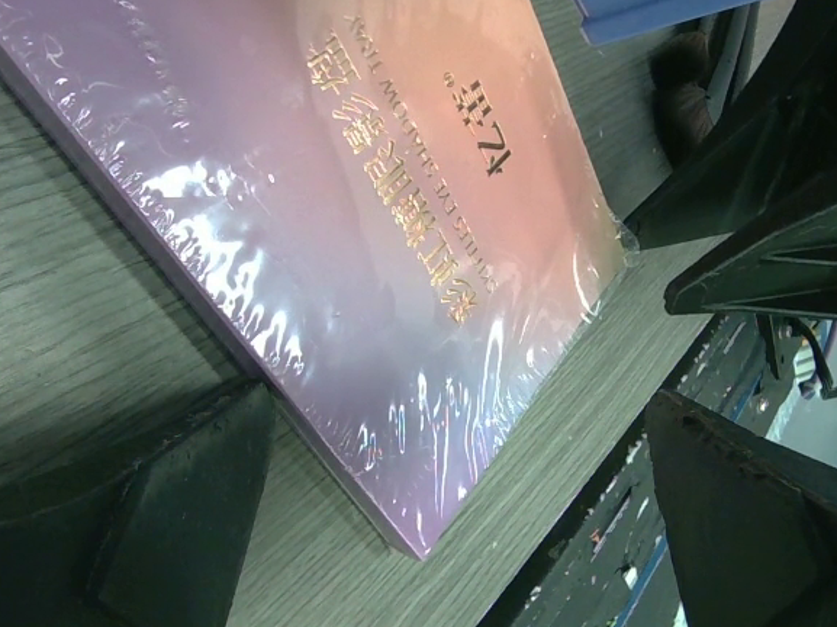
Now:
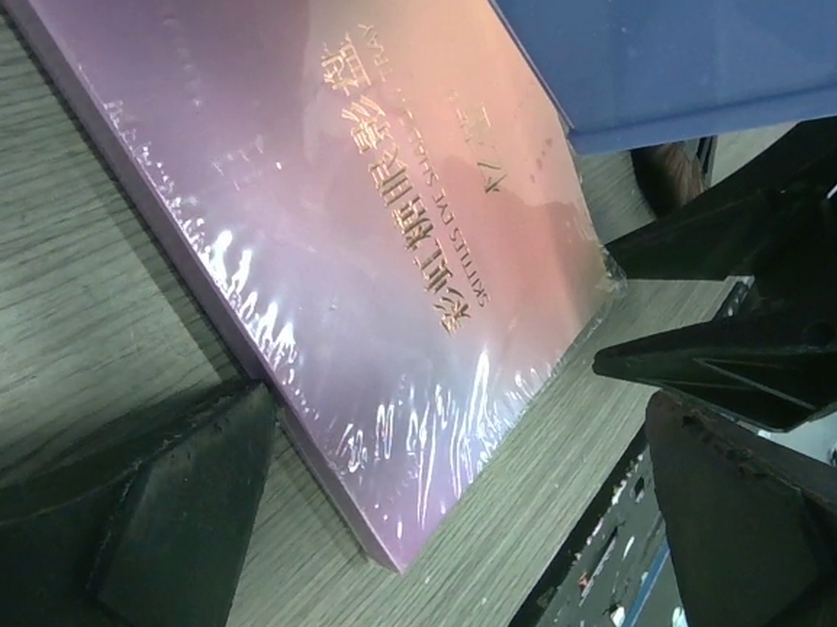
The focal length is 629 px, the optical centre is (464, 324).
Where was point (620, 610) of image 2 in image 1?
[632, 570]
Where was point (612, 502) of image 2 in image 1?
[627, 462]
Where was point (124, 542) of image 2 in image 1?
on the gripper
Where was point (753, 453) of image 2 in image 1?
on the gripper
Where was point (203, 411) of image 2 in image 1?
on the gripper
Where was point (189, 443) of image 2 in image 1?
on the gripper
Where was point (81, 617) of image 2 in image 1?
on the gripper
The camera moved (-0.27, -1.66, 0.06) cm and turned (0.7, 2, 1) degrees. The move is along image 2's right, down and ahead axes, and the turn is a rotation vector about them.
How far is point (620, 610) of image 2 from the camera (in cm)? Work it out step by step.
In image 1: (632, 570)
Lens distortion: small
With the camera's turn undone = (632, 570) rotated by (-0.7, -2, -1) degrees = (614, 574)
Parallax in y = 574 - 610 = -36 px
Pixels from centre = 574 - 324 = 250 px
Depth = (focal length * move down - pixels from centre * move ahead) / parallax = (629 * (-1.66) - 250 * 0.06) / (-36) = (-1044.14 - 15) / (-36) = -1059.14 / (-36) = 29.4 cm
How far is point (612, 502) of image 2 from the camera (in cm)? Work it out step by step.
In image 1: (627, 462)
Lens distortion: small
With the camera's turn undone = (627, 462) rotated by (-0.7, -2, -1) degrees = (607, 466)
Parallax in y = 466 - 502 = -36 px
Pixels from centre = 466 - 324 = 142 px
Depth = (focal length * move down - pixels from centre * move ahead) / parallax = (629 * (-1.66) - 142 * 0.06) / (-36) = (-1044.14 - 8.52) / (-36) = -1052.66 / (-36) = 29.2 cm
